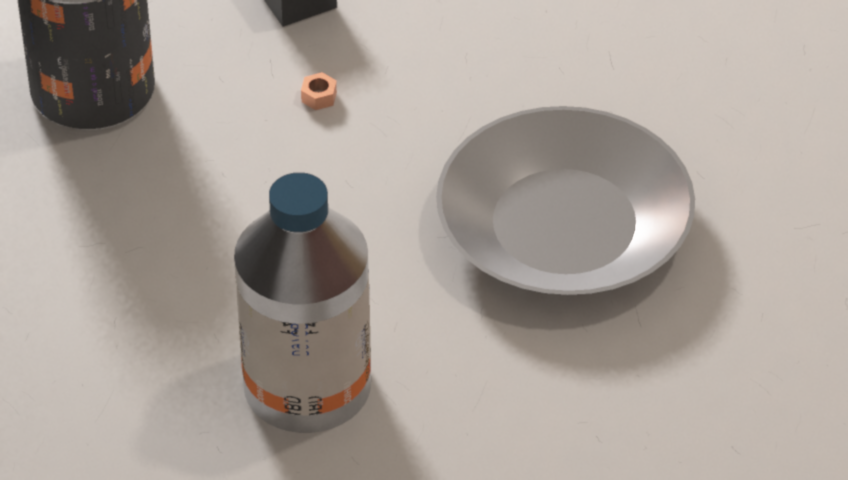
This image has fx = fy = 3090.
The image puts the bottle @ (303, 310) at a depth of one hundred fifty-nine centimetres.
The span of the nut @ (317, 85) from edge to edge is two centimetres.
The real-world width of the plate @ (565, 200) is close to fourteen centimetres.
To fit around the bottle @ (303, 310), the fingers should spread seven centimetres.
